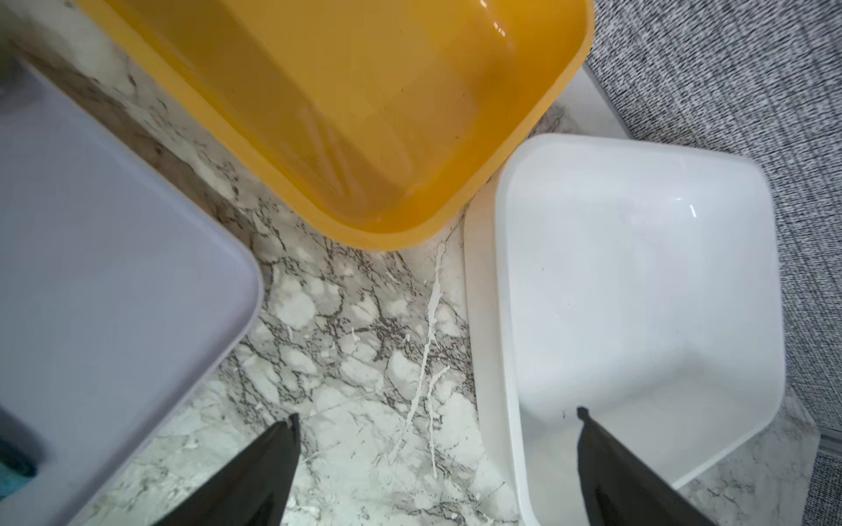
Prompt: What's the spacing between the jaw tips and the white box seen at (638, 296)? [inches] Leave out the unit.
Response: 12.5

